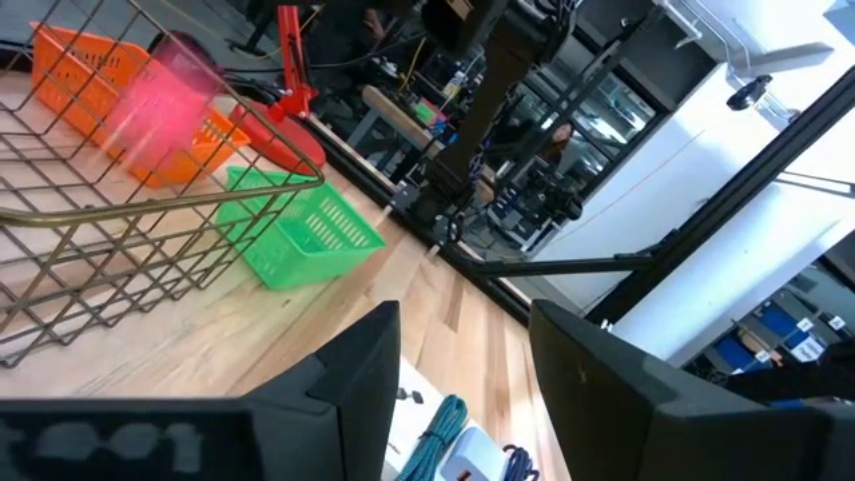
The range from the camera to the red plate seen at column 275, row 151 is 591 millimetres.
